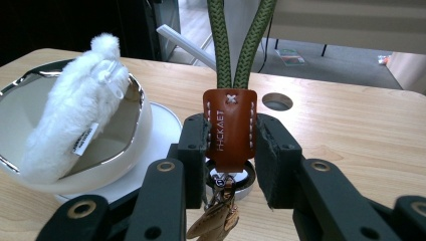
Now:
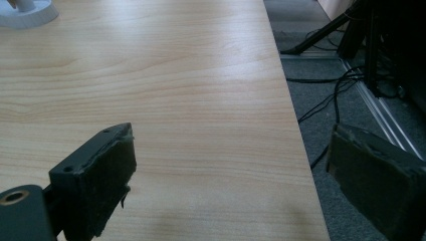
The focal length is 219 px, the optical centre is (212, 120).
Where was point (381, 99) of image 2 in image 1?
out of view
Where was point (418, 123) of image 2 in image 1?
out of view
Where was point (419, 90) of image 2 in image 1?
out of view
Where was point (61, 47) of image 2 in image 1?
out of view
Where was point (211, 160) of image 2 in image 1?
out of view
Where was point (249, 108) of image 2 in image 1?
out of view
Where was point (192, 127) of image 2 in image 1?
out of view
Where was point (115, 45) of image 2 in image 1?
out of view
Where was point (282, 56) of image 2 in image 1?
hidden
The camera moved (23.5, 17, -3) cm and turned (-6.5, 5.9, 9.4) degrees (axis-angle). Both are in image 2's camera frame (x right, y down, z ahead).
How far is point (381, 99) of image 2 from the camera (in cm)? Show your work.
In image 1: out of view, so can't triangulate
Depth by eye ≈ 107.1 cm
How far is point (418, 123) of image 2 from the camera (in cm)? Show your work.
In image 1: out of view, so can't triangulate
Depth by eye ≈ 97.1 cm
